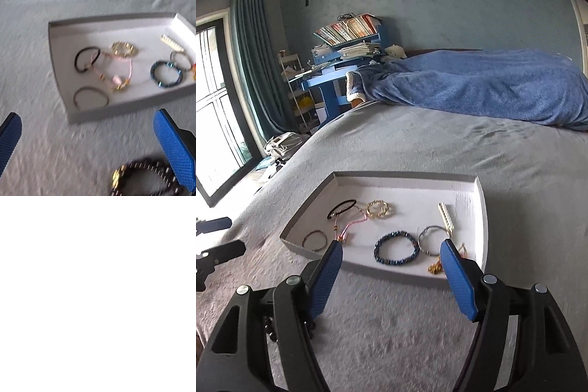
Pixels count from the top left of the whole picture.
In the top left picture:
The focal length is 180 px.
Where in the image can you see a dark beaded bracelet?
[143, 188]

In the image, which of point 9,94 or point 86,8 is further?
point 86,8

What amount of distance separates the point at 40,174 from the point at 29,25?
294 millimetres

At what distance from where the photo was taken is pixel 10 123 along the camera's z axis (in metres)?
0.097

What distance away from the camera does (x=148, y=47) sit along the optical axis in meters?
0.334

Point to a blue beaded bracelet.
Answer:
[166,73]

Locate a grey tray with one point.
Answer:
(146, 95)

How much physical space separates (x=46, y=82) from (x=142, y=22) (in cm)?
24.1

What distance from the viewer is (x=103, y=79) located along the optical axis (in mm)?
277

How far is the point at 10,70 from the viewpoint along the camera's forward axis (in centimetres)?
27.0

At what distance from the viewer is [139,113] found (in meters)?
0.253

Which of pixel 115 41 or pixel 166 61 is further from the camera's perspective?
pixel 115 41

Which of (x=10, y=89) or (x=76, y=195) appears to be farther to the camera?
(x=10, y=89)

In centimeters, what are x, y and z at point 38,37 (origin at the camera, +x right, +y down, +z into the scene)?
(-11.5, -11.4, 32.7)

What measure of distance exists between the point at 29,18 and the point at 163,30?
0.305 m

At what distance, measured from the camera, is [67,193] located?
184 millimetres

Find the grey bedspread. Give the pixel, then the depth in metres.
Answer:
[13, 34], 0.322 metres

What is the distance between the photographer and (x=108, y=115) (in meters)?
0.235

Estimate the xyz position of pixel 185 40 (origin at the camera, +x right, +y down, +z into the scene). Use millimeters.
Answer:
(198, -121, 363)

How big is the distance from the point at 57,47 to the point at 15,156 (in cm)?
19.9

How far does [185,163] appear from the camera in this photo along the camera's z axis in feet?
0.249
